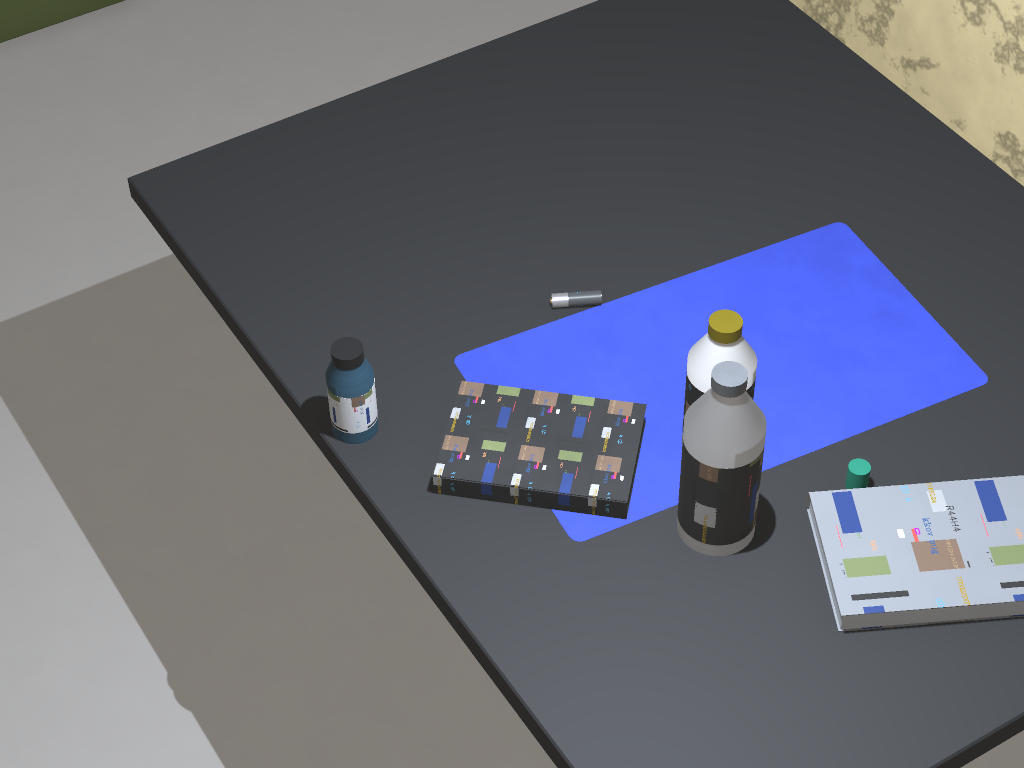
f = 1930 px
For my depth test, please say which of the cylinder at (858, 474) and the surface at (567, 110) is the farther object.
The more distant is the surface at (567, 110).

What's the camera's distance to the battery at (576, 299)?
Somewhere near 6.3ft.

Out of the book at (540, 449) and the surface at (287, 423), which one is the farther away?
The surface at (287, 423) is the farther one.

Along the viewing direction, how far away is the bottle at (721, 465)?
Maybe 5.3ft.

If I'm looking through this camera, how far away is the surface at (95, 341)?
The camera is 9.3ft from the surface at (95, 341).

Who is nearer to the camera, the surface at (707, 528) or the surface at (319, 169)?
The surface at (707, 528) is closer to the camera.

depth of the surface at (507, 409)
I'd say 5.9ft.

